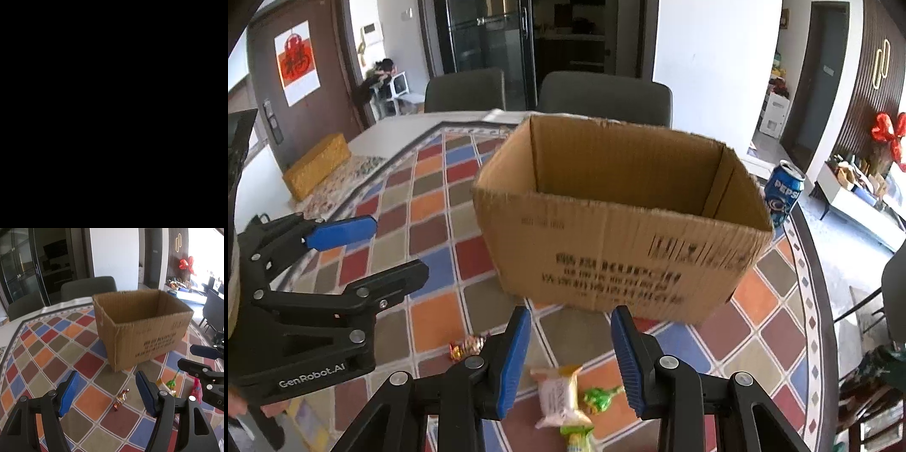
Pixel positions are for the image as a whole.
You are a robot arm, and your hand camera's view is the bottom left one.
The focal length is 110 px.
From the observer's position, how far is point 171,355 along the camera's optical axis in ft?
0.977

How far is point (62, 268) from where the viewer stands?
7.523 feet

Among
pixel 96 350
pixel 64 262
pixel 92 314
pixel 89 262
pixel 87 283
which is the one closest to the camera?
pixel 96 350

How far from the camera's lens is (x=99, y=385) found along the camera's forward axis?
0.799ft

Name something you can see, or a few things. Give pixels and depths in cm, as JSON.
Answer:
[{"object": "gold-and-red wrapped candy", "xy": [120, 397], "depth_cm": 20.6}, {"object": "open cardboard box", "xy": [143, 331], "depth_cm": 18.2}]

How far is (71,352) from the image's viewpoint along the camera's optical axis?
0.317 meters

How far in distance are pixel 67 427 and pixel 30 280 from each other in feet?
10.982

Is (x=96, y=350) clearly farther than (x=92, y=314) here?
No

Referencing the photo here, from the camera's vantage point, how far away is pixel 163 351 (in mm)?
279

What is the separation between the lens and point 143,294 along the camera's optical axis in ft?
0.962

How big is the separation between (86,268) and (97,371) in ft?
4.398

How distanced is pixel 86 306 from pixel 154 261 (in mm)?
3152

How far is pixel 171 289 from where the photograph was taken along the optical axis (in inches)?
73.61

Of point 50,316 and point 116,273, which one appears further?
point 116,273

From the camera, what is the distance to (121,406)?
205 millimetres

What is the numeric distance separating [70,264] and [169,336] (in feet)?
5.239

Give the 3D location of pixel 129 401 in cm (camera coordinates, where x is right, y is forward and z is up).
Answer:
(4.1, 21.3, -14.1)

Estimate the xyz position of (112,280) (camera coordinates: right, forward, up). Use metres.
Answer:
(0.009, 0.628, 0.397)
